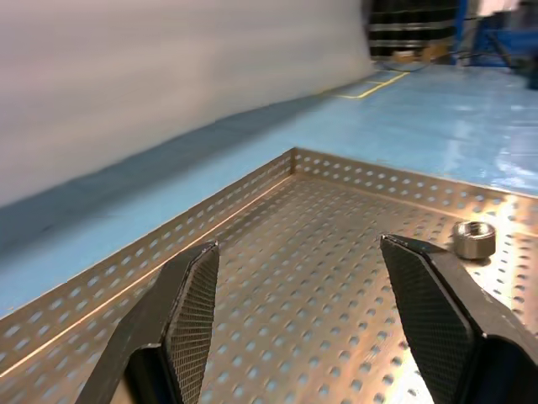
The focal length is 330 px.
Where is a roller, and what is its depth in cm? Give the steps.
Pixel: (472, 238)
Edges: (474, 221), (474, 261)
Size in pixels = 261 - 221 = 40 px
Physical size ≈ 3.9 cm
Depth = focal length × physical size / size in pixels = 330 × 3.9 / 40 = 32.2 cm
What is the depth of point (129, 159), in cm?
55.0
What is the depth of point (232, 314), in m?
0.256
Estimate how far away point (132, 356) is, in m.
0.061
